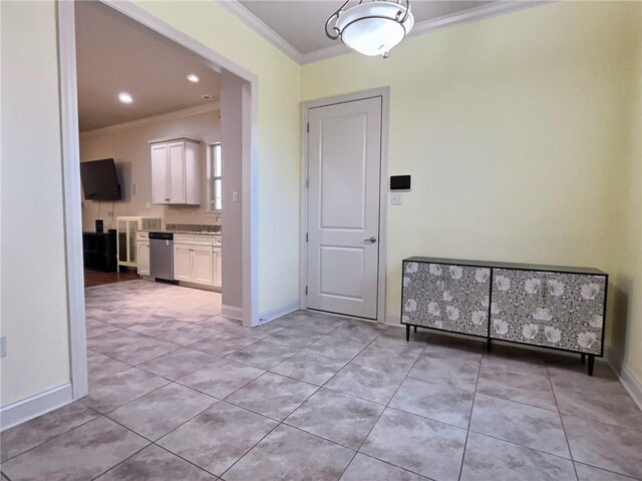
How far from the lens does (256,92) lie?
3166 mm

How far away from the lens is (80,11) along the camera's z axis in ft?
9.39

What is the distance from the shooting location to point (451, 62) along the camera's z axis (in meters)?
2.99

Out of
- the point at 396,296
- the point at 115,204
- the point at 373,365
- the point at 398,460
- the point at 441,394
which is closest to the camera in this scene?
the point at 398,460

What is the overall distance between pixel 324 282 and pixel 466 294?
1.57 m

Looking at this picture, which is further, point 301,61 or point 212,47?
point 301,61

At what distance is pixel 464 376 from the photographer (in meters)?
2.31

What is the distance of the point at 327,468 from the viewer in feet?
4.66

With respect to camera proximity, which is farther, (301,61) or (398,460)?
(301,61)

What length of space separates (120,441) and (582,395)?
2621mm

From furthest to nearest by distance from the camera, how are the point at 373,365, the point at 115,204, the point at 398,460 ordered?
1. the point at 115,204
2. the point at 373,365
3. the point at 398,460

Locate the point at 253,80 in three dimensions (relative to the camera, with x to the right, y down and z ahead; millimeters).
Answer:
(-637, -1505, 3115)

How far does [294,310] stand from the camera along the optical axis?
385 centimetres

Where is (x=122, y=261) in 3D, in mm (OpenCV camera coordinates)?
(-3750, 389, 6270)

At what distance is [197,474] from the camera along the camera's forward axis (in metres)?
1.38

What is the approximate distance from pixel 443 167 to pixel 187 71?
325cm

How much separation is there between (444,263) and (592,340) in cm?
108

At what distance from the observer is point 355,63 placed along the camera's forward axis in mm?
3424

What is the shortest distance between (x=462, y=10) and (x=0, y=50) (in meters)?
3.20

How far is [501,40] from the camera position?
2.80 metres

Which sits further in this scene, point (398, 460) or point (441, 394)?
point (441, 394)

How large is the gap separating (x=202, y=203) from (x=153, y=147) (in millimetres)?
1342

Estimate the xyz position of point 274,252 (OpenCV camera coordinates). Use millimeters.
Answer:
(-496, 123, 3521)
